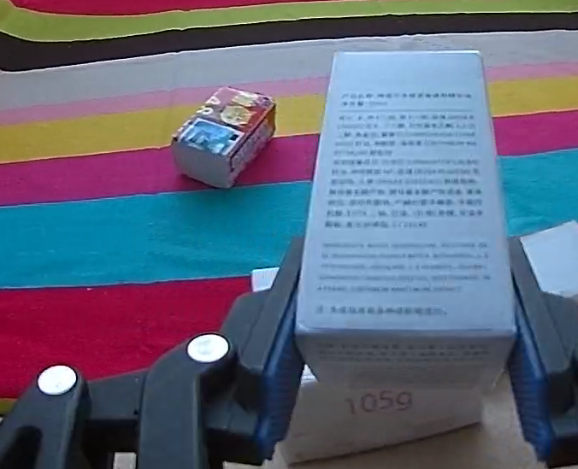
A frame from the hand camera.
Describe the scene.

A dark gripper holds a pale box covered in small printed text, with white boxes beneath and beside it. Behind it, a small colorful box sits on a cloth with bright stripes in pink, yellow, turquoise and other colors.

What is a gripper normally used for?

It is used for grasping and holding objects.

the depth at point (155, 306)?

~0.246m.

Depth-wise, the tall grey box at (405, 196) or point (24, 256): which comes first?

The tall grey box at (405, 196).

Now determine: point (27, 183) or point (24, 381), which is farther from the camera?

Point (27, 183).

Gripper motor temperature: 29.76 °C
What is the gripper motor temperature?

The gripper motor temperature is 29.76 °C.

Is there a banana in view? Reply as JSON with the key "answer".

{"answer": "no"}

